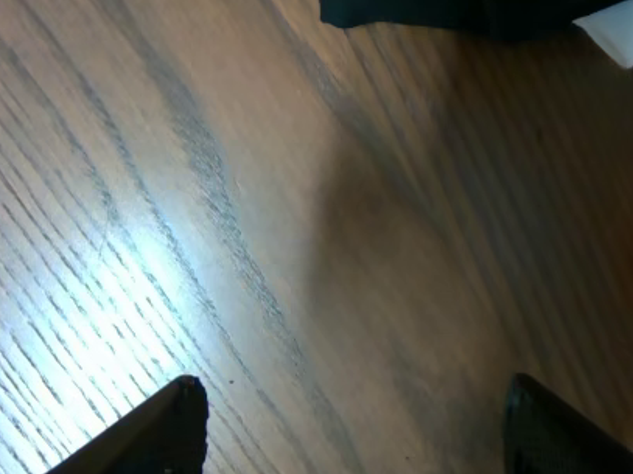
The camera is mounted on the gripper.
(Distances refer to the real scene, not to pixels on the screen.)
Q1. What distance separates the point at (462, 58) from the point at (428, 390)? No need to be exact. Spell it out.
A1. five inches

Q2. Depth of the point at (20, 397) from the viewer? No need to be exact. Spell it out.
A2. seven inches

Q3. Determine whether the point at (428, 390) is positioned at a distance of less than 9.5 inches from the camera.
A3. yes

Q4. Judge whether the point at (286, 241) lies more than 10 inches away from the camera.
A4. no

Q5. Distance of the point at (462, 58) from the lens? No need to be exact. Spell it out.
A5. seven inches

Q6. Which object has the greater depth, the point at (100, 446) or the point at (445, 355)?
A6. the point at (445, 355)

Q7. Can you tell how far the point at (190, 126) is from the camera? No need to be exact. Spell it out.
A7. seven inches

